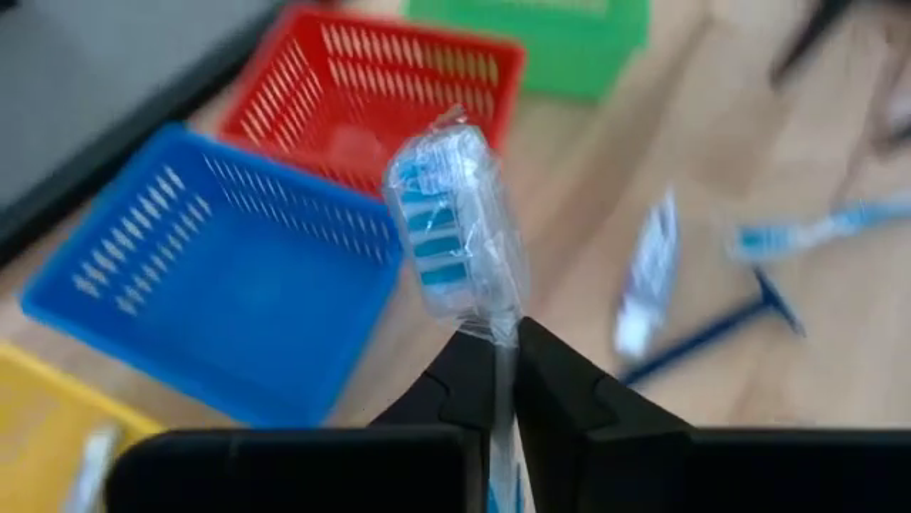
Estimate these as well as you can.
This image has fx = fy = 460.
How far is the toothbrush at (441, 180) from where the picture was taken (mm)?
~90 millimeters
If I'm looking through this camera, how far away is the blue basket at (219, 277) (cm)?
~27.0 centimeters
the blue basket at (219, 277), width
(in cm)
~15.2 centimeters
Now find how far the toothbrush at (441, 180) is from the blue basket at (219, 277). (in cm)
~22.8 centimeters
